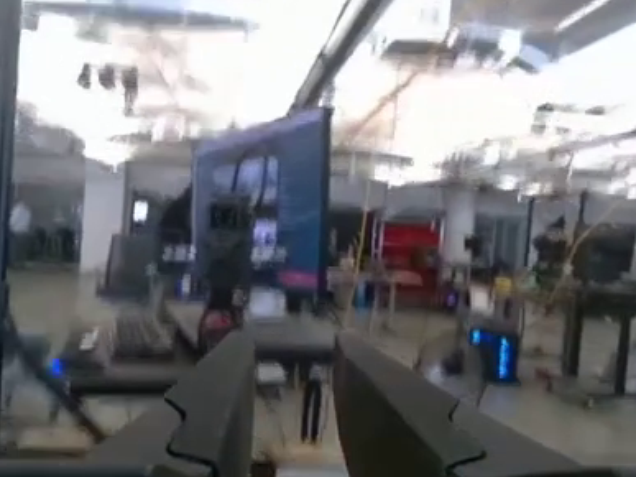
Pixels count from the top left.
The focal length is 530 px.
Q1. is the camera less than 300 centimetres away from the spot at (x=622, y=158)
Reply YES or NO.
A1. NO

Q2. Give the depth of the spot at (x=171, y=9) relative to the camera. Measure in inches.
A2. About 154.4 inches.

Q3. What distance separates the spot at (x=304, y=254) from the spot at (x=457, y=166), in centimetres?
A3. About 410.6 centimetres apart.

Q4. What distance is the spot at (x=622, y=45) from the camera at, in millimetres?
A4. It's 4487 millimetres away.

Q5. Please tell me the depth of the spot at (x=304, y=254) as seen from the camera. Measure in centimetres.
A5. Its depth is about 116.7 centimetres.

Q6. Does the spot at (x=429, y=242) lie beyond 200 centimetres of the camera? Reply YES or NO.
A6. YES

